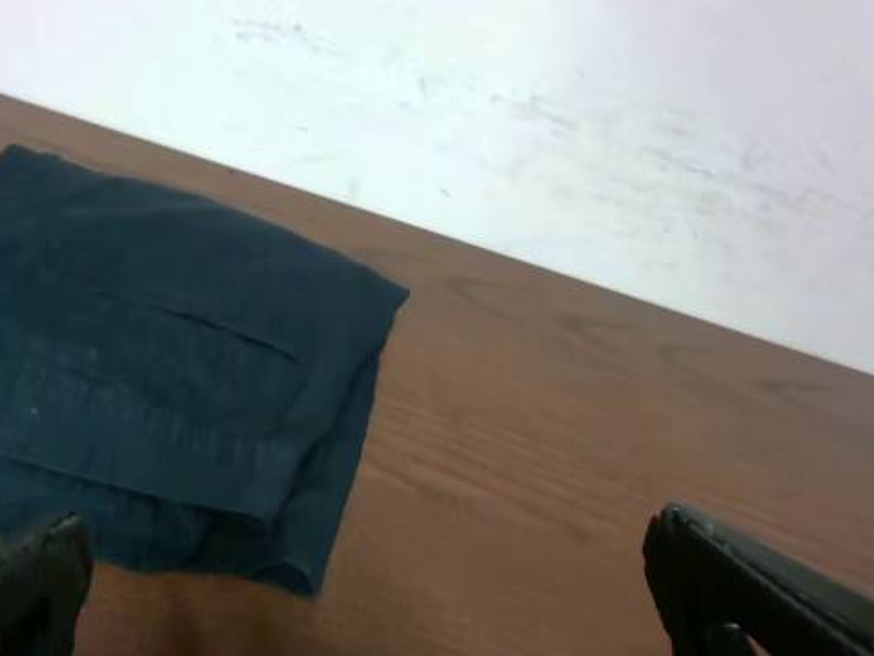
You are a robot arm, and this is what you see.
In the left-right direction, the black garment at <81, 345> is displaced from the claw by 0.132 meters to the left.
Seen from the camera, the black garment at <81, 345> lies at a depth of 0.270 meters.
